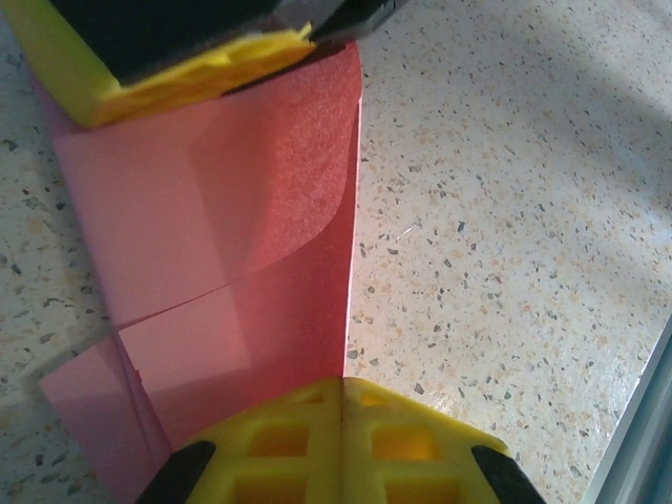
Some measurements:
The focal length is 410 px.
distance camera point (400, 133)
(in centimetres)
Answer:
16.3
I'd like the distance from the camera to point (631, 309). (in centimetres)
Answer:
18.0
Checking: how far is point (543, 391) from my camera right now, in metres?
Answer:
0.147
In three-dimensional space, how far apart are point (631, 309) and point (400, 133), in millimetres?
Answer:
130
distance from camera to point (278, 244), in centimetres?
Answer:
11.5
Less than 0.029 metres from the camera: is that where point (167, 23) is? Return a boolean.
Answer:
false
